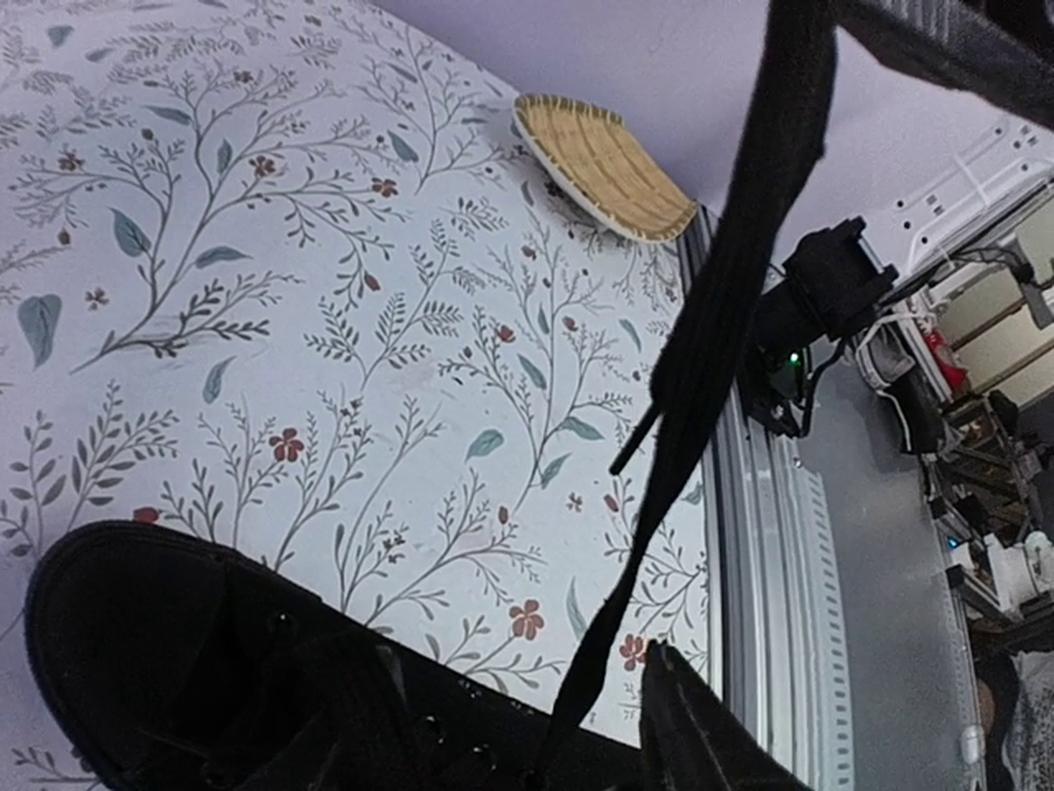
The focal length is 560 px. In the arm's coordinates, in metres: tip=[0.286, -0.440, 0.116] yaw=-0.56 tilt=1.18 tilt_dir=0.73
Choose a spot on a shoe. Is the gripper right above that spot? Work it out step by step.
Shoe: pixel (191, 671)
Going straight down, the gripper lands at: (345, 699)
Gap right in the image ≈ -0.055 m
Gap up in the image ≈ -0.005 m, ignoring height (the point only appears above the landing spot because of the viewpoint)
Image right, in the arm's axes = (cos(yaw), sin(yaw)) = (cos(-0.56), sin(-0.56)) = (0.847, -0.531)
Image up, in the arm's axes = (-sin(yaw), cos(yaw)) = (0.531, 0.847)
Move = gap right × image right + gap up × image up = -0.055 × (0.847, -0.531) + (-0.005) × (0.531, 0.847) = (-0.049, 0.025) m
Goal = tip + move = (0.286, -0.440) + (-0.049, 0.025) = (0.237, -0.415) m
Distance to move = √((-0.049)² + 0.025²) = 0.055 m
Lined up (within 0.02 m)? 0.055 ≥ 0.02, so no
